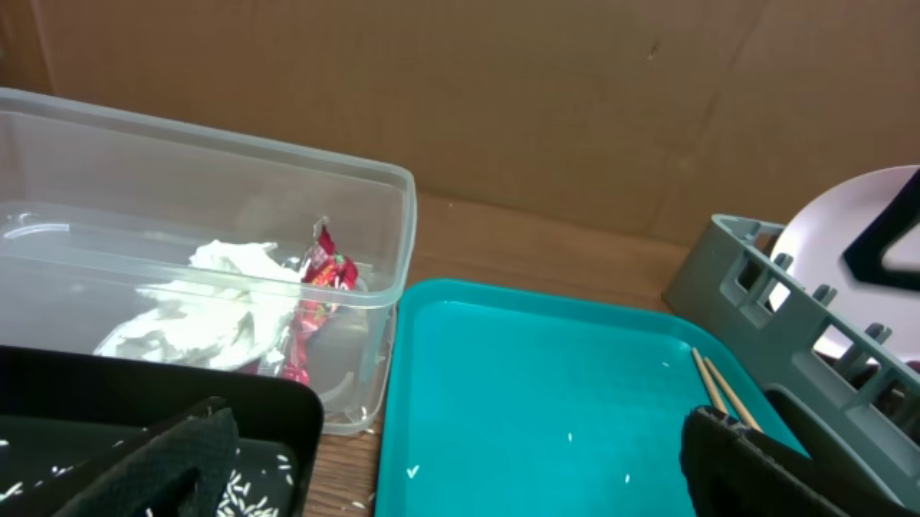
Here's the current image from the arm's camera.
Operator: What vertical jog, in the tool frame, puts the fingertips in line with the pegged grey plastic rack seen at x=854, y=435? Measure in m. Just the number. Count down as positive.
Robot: 0.175
